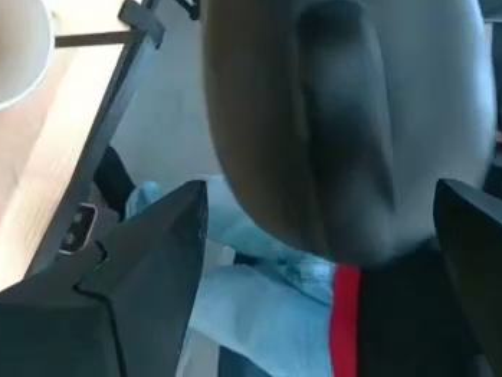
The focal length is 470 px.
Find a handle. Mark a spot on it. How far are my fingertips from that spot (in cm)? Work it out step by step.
Where the fingertips would meet: pixel (324, 204), depth ~ 11.0 cm
Handle: pixel (343, 118), depth ~ 12.7 cm
Ahead = object depth - fingertip depth = 12.7 - 11.0 = 1.7 cm
Right of the fingertips ~ 0.7 cm
Down from the fingertips ~ -2.0 cm
Straight-line distance = sqrt(ahead**2 + right**2 + down**2) = sqrt(1.7**2 + 0.7**2 + (-2.0)**2) = 2.7 cm
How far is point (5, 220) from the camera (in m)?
0.373
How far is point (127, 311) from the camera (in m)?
0.064
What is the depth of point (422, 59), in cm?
12.9
